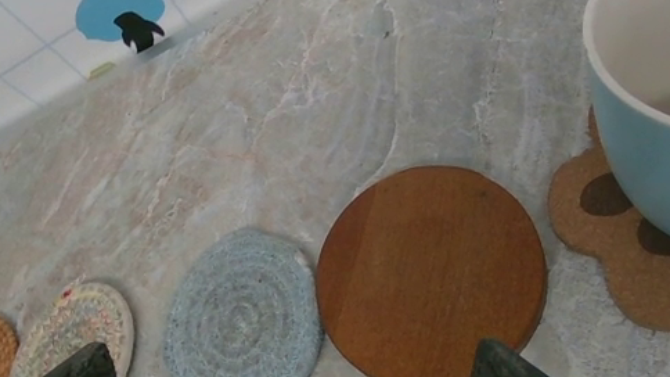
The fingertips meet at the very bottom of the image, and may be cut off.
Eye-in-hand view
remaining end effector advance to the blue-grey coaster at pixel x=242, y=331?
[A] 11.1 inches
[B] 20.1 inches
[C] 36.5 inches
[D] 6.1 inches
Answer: D
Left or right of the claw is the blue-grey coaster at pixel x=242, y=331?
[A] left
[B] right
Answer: A
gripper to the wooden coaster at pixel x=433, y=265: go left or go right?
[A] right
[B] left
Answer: A
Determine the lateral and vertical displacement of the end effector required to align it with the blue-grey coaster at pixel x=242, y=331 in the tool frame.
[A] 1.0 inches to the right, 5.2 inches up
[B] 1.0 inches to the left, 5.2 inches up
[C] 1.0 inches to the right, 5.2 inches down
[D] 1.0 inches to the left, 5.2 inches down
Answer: D
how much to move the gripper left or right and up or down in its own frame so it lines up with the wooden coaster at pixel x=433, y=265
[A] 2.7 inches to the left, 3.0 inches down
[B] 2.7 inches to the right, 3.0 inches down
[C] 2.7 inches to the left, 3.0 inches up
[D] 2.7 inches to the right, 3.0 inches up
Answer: B
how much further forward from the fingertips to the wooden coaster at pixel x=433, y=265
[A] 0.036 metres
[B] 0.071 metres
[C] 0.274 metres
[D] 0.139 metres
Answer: D
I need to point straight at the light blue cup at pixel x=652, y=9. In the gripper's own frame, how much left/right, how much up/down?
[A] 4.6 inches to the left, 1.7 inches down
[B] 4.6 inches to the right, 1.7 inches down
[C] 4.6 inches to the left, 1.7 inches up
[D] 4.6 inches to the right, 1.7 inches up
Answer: D
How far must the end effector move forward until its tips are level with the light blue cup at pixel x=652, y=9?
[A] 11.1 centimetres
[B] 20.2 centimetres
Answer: A
